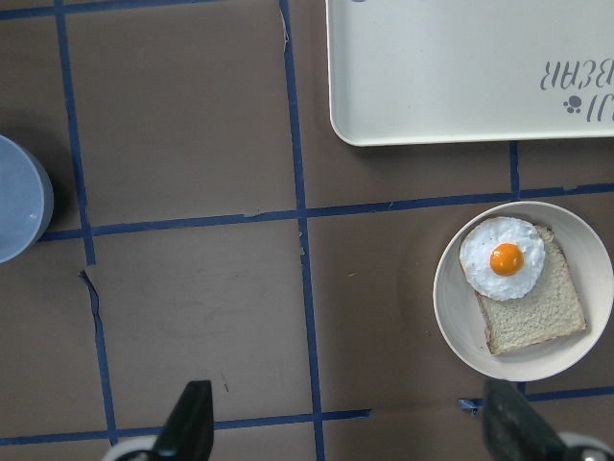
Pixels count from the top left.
What are the components, in mm, of the vector that starts at the fingertips and ends at the bread? Use camera axes x right, y down, z forward. Answer: (251, 31, 329)
